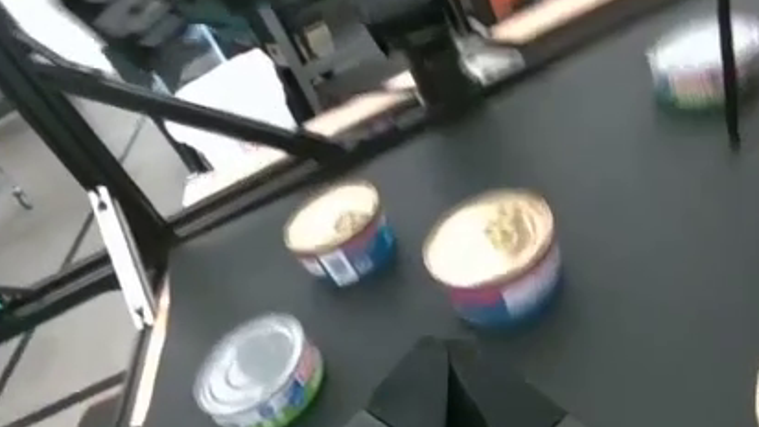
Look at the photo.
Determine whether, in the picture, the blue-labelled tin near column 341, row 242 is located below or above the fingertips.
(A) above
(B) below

A

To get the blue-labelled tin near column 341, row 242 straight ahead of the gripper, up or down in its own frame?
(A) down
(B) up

A

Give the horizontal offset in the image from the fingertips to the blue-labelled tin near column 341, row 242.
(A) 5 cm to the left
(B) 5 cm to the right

A

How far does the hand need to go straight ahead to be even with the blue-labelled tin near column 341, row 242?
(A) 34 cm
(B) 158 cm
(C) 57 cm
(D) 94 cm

A

